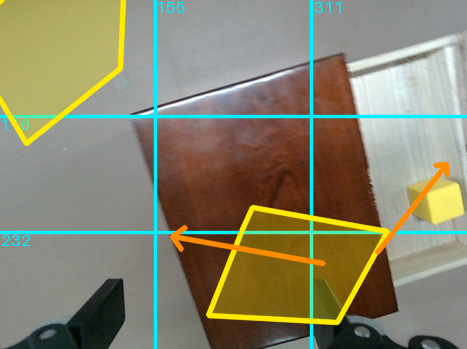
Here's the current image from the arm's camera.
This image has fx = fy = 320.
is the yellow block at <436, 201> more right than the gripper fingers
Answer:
Yes
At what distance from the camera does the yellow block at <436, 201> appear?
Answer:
Looks like 44.5 cm.
